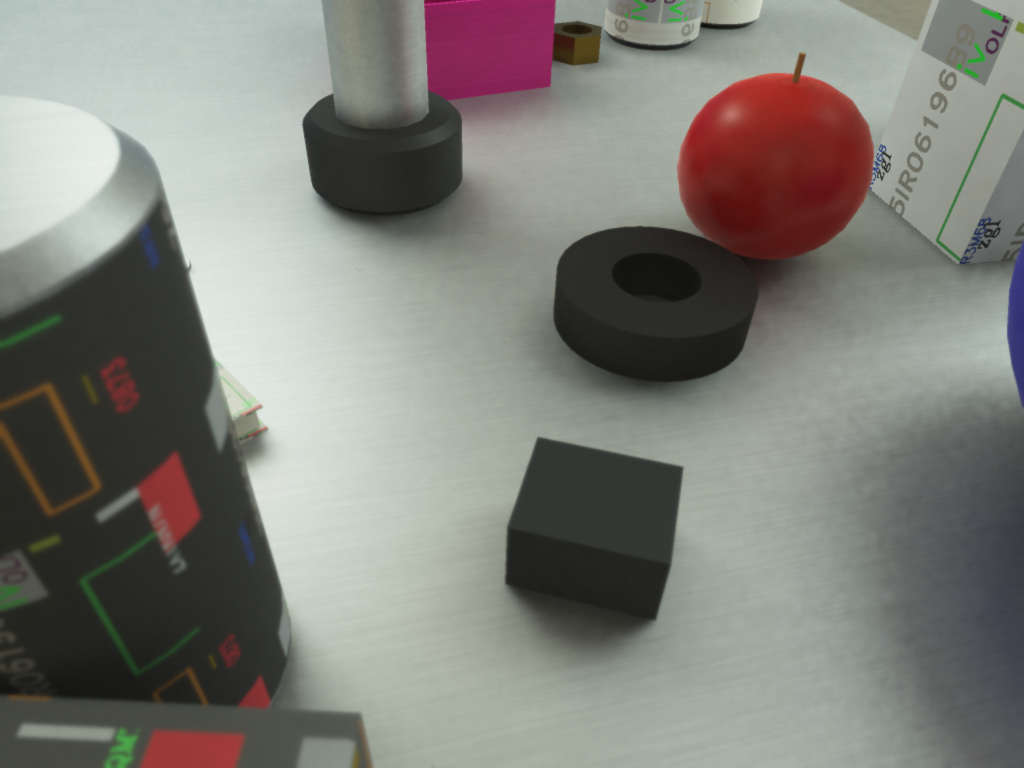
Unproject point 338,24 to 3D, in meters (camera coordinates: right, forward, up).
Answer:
(-0.068, 0.300, 0.142)

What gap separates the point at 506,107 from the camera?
43.7 cm

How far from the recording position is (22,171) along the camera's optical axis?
0.099 metres

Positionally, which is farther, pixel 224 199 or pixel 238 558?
pixel 224 199

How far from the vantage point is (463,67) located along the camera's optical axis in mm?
434

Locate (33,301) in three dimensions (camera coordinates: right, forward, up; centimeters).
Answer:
(-5.4, 8.6, 0.9)

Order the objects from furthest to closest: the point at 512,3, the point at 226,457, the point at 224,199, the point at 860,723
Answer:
the point at 512,3 → the point at 224,199 → the point at 860,723 → the point at 226,457

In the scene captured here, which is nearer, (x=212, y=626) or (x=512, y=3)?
(x=212, y=626)

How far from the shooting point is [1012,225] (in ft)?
1.022

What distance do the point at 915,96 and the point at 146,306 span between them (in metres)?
0.343

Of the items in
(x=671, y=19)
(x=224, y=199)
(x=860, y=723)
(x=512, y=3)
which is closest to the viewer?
(x=860, y=723)

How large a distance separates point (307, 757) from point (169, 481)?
45 mm

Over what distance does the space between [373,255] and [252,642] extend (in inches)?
7.59

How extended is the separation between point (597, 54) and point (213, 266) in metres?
0.308

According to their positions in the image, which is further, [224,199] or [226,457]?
[224,199]

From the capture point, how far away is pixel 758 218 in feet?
0.930

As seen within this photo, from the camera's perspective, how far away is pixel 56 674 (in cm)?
11.7

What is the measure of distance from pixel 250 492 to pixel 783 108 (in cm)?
22.9

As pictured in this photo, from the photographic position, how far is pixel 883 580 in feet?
0.658

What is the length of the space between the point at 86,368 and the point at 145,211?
0.072ft

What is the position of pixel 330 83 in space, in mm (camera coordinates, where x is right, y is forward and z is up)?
(-109, 458, 180)

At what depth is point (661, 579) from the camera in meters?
0.179

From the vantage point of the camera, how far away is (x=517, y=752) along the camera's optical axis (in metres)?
0.165
